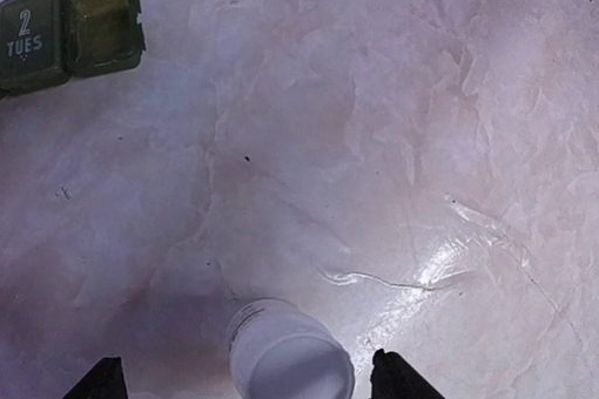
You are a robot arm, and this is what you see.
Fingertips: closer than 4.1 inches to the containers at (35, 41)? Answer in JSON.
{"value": false}

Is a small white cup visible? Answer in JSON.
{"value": true}

